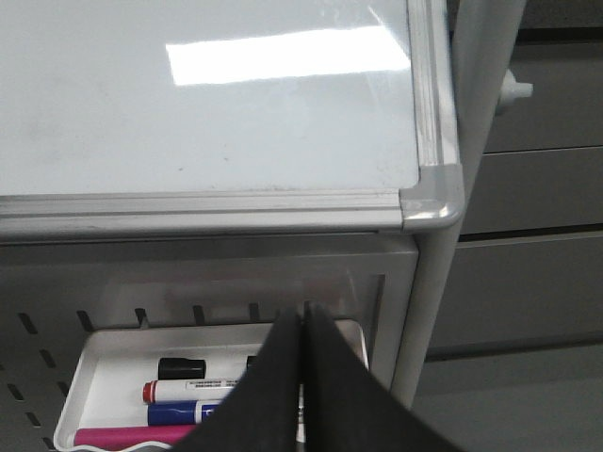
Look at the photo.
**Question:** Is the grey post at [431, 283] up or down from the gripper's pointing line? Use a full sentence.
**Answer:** In the gripper's frame, pointing straight at the grey post at [431, 283] requires the gripper to move down.

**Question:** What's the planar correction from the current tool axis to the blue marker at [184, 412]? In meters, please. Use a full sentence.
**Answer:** In the end effector's frame, pointing the fingers straight at the blue marker at [184, 412] calls for a shift of 0.077 meters to the left and 0.155 meters down.

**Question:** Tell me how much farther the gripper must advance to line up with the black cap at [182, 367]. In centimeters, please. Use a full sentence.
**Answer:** For the fingertips to be even with the black cap at [182, 367], the arm must advance 17.2 centimeters.

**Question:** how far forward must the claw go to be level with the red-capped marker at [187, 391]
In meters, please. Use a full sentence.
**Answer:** Counting only the direction the gripper points, the red-capped marker at [187, 391] is ahead of the jaw tips by 0.154 meters.

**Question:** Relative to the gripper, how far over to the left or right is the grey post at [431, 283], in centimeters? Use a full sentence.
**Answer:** The sideways correction needed to align the end effector with the grey post at [431, 283] is 8.3 centimeters to the right.

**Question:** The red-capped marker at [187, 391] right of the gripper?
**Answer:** no

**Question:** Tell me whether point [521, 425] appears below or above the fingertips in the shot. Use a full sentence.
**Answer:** Point [521, 425] appears below the fingertips in the shot.

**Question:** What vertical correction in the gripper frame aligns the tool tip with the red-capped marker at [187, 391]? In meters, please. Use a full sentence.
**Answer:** The up/down offset of the red-capped marker at [187, 391] from the tool axis, in the tool frame, is 0.149 meters down.

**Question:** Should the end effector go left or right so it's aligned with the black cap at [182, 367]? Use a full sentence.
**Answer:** With the gripper as reference, the black cap at [182, 367] sits to the left.

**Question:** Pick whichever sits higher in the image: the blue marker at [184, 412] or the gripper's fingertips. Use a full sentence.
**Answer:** The gripper's fingertips are higher in the image.

